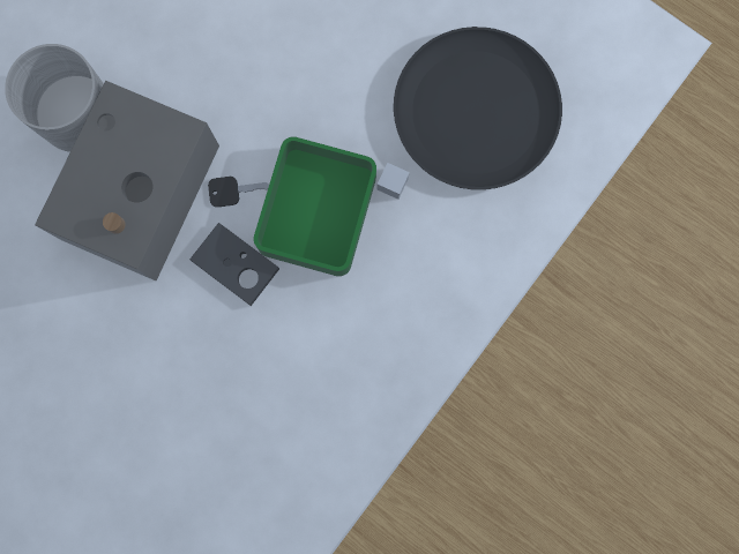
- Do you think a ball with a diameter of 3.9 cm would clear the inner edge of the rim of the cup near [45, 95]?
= Yes
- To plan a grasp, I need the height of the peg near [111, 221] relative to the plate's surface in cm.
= 1.4
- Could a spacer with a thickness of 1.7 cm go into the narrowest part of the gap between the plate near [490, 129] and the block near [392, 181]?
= No
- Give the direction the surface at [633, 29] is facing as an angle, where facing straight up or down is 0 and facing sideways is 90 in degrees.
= 0
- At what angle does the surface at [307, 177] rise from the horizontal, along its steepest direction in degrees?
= 0
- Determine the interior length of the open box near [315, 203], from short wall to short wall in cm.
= 10.1
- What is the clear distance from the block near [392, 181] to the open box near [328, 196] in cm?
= 0.3
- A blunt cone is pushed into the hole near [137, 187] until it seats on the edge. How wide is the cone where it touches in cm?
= 2.7
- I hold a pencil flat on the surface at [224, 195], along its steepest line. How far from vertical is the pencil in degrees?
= 90
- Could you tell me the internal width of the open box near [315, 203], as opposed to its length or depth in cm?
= 8.2
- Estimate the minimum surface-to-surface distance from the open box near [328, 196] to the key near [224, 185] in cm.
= 0.4
